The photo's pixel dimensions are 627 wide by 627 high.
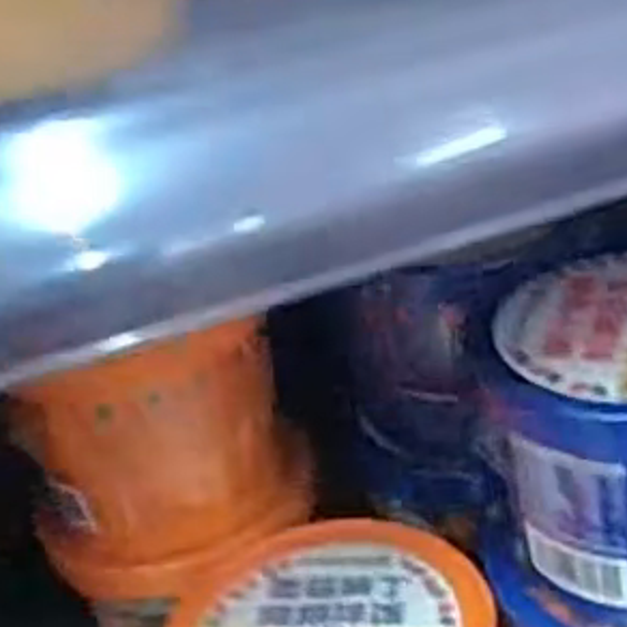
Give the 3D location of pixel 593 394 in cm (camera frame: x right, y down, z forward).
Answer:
(8.2, 2.4, 34.9)

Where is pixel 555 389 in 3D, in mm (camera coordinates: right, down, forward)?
(72, 23, 357)

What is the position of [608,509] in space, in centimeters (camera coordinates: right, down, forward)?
(9.1, 6.0, 36.3)

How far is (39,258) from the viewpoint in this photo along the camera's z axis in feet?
0.792

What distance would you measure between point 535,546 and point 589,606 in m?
0.027

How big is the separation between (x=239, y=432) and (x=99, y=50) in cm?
24.8

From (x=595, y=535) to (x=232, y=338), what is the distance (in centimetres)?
14.9

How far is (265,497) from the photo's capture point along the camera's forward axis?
0.482 m

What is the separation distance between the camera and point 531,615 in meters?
0.417

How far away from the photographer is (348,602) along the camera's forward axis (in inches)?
16.79

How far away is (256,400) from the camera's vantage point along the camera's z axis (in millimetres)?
462

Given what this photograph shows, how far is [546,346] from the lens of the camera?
1.237ft

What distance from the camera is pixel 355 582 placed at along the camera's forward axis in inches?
17.14

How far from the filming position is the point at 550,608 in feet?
1.329

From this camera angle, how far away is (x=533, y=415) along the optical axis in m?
0.365
